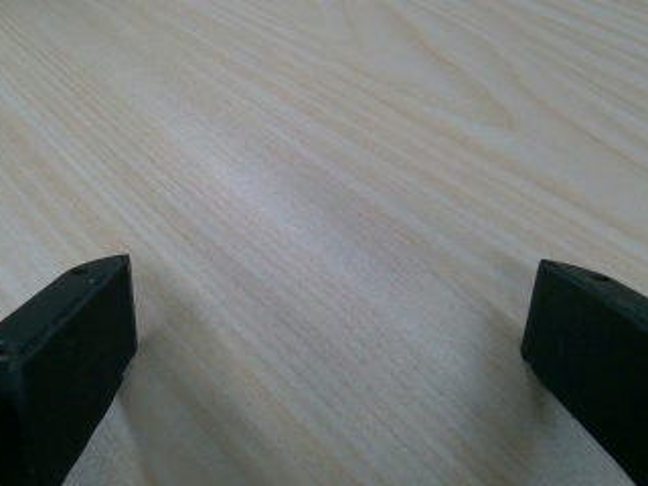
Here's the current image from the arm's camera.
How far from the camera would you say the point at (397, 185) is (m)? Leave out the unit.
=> 0.125
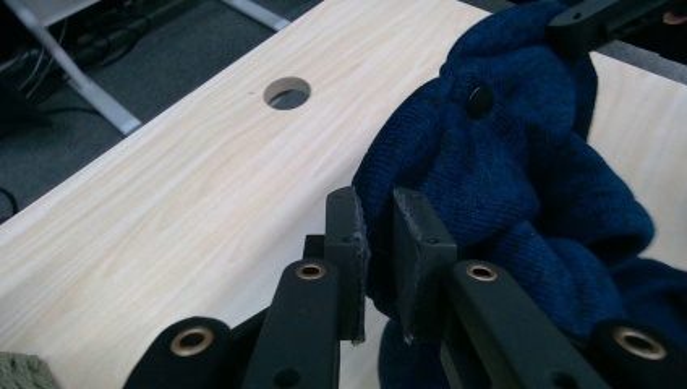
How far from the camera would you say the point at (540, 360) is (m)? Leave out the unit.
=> 0.049
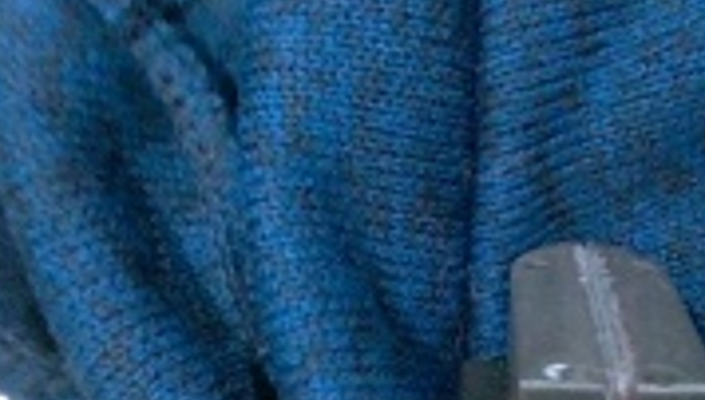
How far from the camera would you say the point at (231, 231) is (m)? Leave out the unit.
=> 0.100
